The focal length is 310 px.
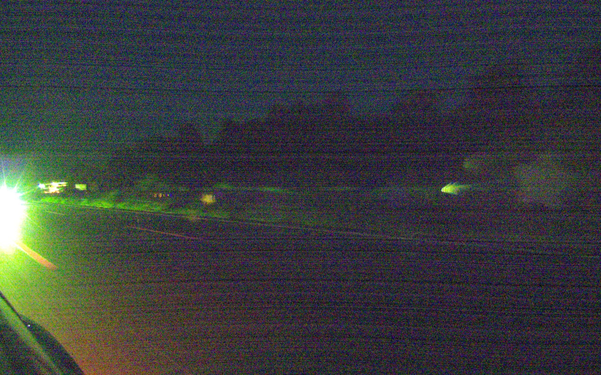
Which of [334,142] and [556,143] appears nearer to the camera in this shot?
[556,143]

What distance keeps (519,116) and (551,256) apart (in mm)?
28299

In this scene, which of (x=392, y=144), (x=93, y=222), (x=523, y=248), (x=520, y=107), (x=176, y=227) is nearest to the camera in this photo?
(x=523, y=248)

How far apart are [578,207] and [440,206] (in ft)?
11.9

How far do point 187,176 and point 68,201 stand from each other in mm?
25201

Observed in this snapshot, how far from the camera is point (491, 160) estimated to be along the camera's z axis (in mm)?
29977

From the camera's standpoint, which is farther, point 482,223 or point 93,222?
point 93,222

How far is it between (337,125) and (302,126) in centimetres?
607

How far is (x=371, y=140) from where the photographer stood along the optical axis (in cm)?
3853

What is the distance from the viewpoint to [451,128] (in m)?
31.3

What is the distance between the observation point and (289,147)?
48.9m

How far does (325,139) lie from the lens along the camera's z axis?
4209cm

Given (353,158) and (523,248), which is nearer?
(523,248)

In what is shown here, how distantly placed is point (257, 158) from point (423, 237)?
4551cm

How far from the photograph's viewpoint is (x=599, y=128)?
83.7 ft

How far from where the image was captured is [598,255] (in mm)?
6549

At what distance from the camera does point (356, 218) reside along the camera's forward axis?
12502mm

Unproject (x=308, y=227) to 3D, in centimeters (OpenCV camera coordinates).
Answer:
(51, 157, 1238)

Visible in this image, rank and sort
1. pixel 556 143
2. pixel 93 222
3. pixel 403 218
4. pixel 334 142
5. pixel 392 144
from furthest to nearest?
1. pixel 334 142
2. pixel 392 144
3. pixel 556 143
4. pixel 93 222
5. pixel 403 218

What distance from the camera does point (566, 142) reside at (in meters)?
26.5

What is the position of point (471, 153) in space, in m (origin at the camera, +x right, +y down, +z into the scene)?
(17.09, -3.10, 30.35)

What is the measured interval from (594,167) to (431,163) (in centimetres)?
1312

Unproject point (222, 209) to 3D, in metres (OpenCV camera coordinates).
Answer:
(-4.37, 1.34, 18.56)
